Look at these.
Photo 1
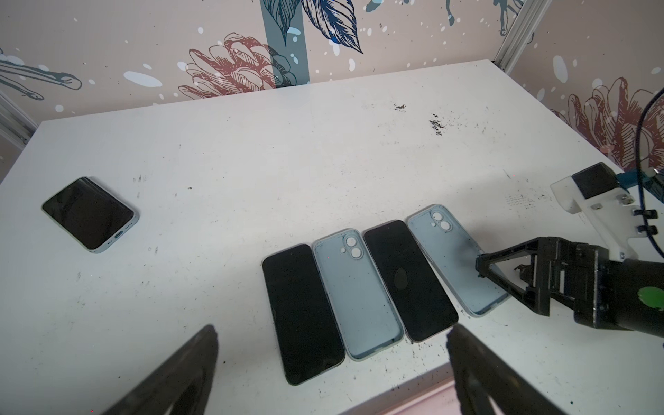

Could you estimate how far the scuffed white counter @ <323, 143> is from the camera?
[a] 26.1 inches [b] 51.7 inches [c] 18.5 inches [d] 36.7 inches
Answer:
c
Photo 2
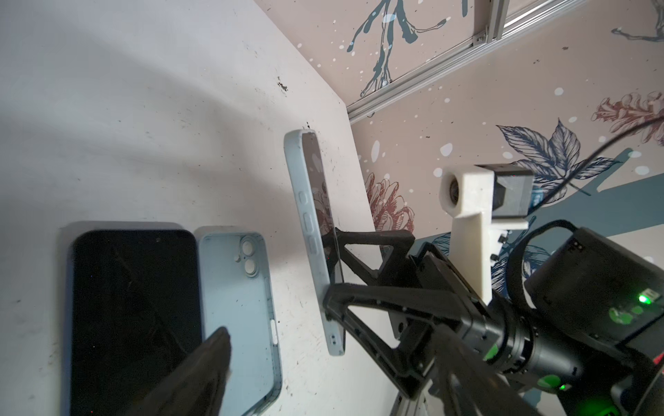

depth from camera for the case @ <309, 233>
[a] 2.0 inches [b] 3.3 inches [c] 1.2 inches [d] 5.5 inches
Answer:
d
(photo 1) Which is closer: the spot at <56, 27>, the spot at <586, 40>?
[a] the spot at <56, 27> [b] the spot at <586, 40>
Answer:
a
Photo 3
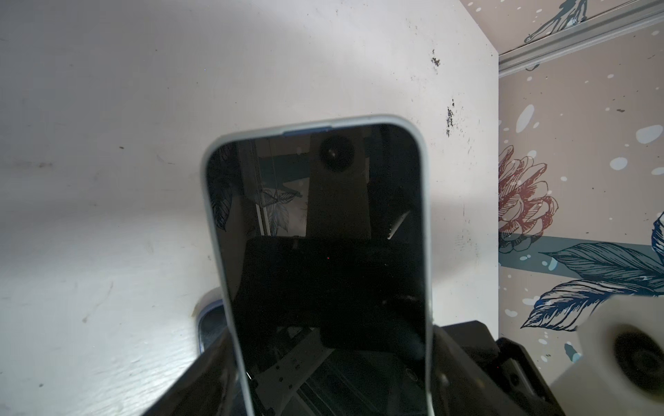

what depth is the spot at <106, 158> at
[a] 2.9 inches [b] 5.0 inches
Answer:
b
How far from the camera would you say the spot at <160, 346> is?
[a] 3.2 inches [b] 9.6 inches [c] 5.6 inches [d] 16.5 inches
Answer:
c
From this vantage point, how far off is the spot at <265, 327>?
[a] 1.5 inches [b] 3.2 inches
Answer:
b
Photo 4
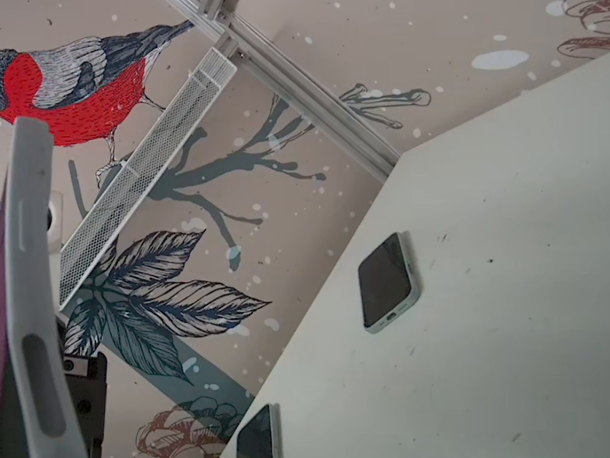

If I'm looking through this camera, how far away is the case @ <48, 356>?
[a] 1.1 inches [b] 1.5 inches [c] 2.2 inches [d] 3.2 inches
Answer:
d
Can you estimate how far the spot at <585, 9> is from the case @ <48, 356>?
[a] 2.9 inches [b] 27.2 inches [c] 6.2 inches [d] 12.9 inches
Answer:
b
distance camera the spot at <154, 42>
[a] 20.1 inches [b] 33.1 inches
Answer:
b
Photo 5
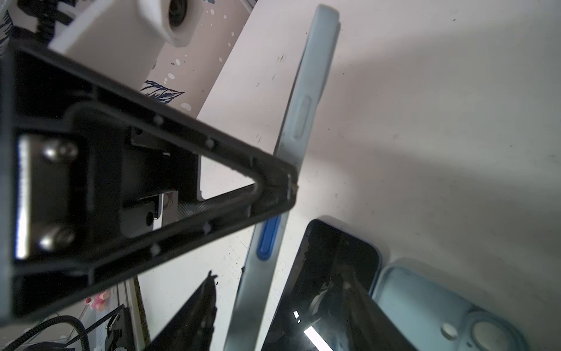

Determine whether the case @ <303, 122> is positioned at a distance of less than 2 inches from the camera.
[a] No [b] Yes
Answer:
a
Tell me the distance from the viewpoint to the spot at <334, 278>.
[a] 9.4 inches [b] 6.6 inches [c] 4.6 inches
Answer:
b
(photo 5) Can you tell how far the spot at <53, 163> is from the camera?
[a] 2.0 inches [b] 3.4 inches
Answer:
a
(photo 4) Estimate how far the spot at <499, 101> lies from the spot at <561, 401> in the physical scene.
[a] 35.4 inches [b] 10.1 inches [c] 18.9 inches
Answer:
c
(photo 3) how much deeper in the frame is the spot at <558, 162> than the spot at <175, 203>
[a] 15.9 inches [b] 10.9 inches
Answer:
a
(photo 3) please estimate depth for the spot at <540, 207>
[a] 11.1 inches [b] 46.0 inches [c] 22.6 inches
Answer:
c
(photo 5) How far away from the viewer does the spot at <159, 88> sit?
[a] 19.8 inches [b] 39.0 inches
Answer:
a
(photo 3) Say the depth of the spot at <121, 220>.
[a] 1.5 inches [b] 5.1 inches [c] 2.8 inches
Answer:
b
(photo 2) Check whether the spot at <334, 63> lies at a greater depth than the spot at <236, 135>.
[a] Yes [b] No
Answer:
a
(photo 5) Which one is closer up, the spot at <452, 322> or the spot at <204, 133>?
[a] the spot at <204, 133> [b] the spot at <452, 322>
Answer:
a
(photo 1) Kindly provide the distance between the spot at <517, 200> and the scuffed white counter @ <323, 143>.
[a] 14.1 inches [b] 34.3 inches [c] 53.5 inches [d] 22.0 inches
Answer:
a
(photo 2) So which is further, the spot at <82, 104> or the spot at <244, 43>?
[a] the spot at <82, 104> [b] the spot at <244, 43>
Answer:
b
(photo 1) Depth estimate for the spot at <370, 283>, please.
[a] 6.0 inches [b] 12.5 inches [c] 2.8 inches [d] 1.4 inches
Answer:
b
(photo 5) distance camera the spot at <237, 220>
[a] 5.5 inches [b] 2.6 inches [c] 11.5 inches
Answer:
b
